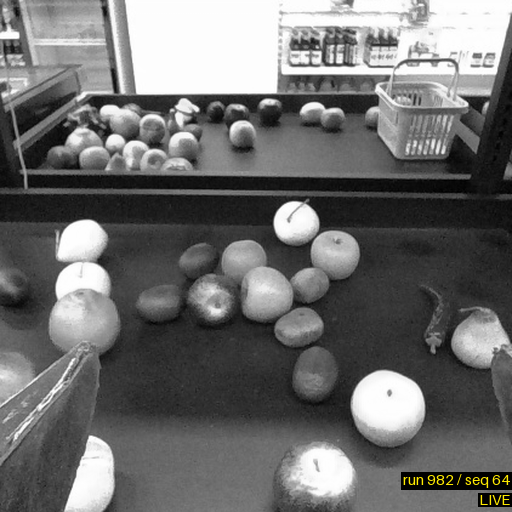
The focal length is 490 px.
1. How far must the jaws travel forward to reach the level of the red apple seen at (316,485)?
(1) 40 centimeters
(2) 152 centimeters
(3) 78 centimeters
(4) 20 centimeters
4
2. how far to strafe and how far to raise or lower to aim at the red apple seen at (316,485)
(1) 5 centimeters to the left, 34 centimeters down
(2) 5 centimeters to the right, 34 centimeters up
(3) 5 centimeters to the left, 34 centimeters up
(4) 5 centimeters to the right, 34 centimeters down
4
